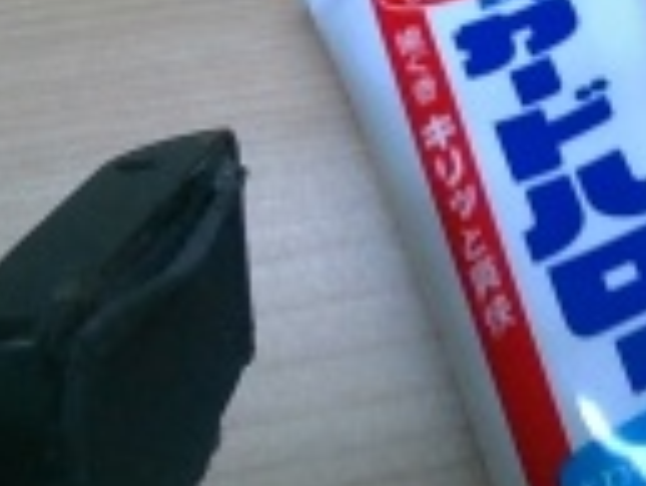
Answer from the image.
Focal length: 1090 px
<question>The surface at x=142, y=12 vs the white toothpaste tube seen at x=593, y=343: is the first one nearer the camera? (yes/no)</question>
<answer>No.</answer>
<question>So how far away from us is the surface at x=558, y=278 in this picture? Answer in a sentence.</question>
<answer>The surface at x=558, y=278 has a depth from the camera of 14.0 cm.</answer>
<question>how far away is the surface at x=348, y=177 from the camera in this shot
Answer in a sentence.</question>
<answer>The camera is separated from the surface at x=348, y=177 by 18.6 cm.</answer>
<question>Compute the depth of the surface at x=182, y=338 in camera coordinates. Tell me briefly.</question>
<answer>The surface at x=182, y=338 is at a depth of 8.5 cm.</answer>
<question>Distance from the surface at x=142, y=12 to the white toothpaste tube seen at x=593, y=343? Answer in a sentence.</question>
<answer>The straight-line distance between the white toothpaste tube seen at x=593, y=343 and the surface at x=142, y=12 is 11.1 cm.</answer>
